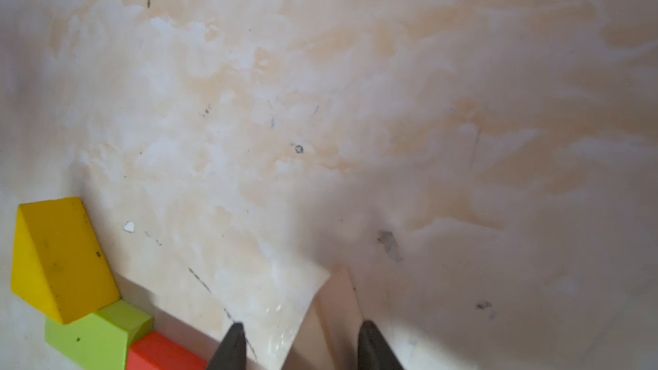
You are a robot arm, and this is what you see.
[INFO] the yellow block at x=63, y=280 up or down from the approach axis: Down
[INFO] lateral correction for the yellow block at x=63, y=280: Left: 4.2 in
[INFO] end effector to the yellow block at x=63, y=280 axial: 1.8 in
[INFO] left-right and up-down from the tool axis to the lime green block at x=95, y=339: Left: 3.8 in, down: 2.0 in
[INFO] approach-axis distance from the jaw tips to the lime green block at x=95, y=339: 1.5 in
